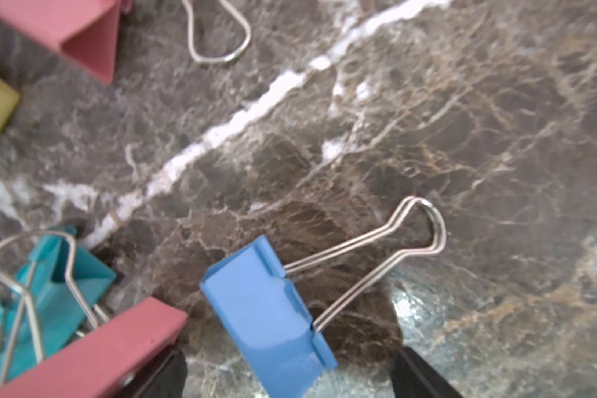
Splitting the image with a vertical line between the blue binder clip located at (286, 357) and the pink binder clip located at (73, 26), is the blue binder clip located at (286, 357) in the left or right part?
right
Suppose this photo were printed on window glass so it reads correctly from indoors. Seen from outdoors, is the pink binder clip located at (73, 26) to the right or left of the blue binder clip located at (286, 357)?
right
